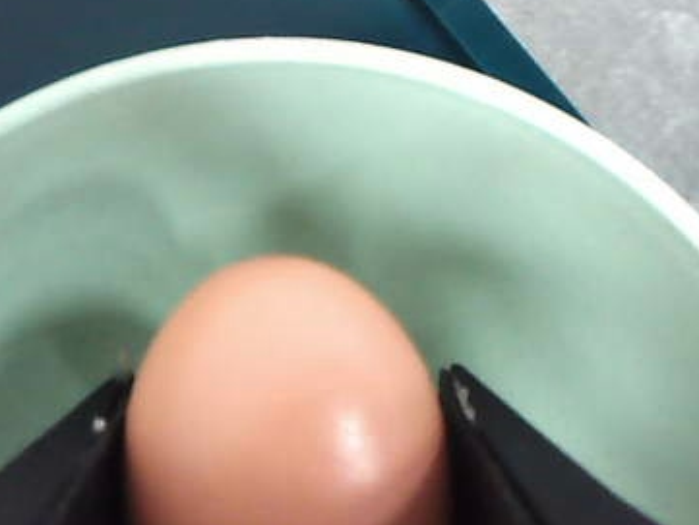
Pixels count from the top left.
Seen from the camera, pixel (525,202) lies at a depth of 13 centimeters.
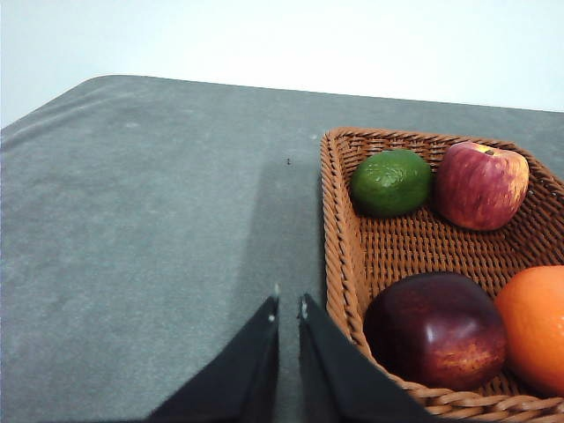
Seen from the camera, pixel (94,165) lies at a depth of 43 centimeters.
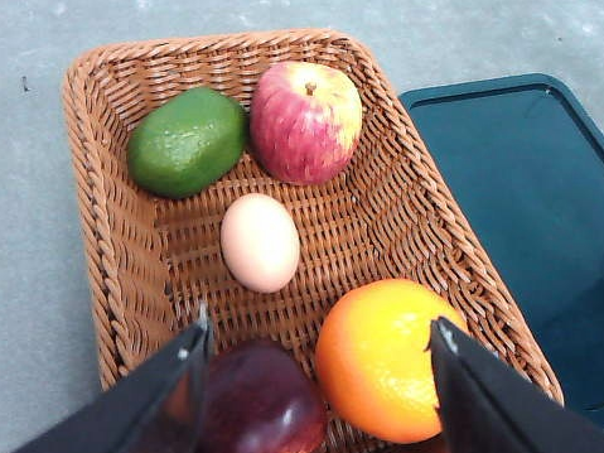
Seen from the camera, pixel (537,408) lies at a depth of 9 centimeters.
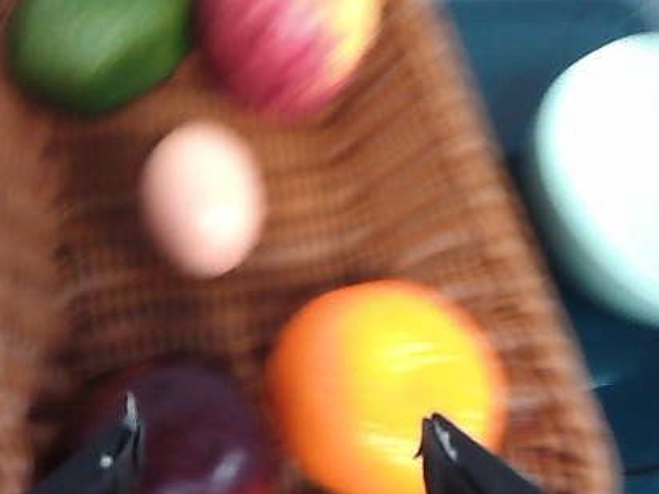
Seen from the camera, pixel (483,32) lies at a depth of 40 centimeters.
